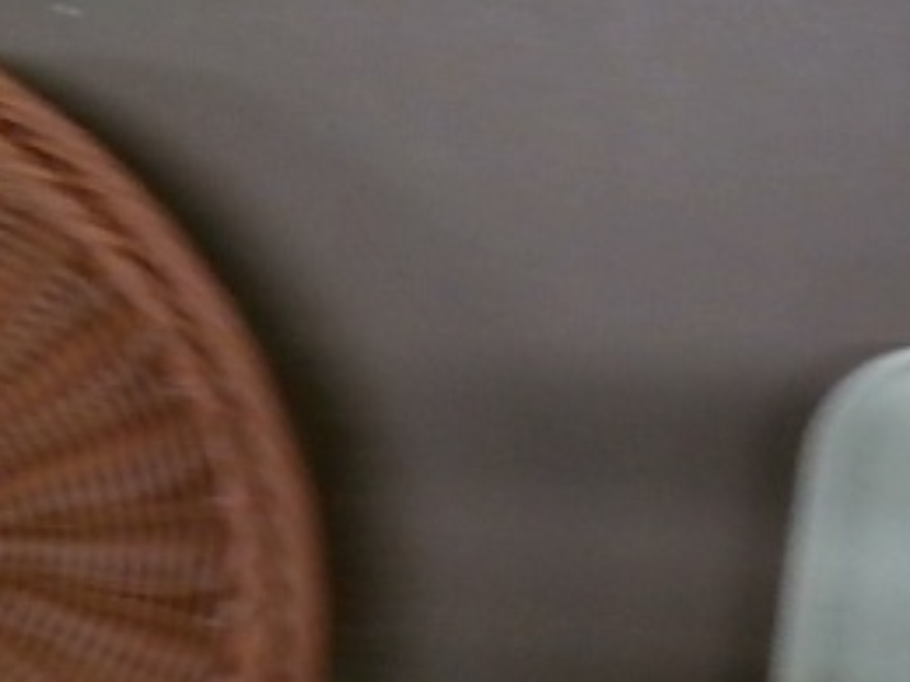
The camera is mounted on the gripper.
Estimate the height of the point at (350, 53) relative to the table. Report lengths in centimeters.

0.0

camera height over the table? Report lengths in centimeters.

36.3

